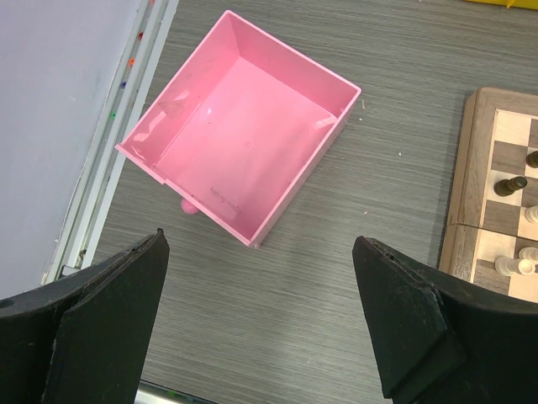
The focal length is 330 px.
Prompt: Counting everything to the gripper's left as seen by the camera, is the dark pawn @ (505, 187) one of the things counted?
Response: no

Prompt: Hand placement for shoving the dark pawn away from the gripper: right or left side of it, from the camera's view?
Response: left

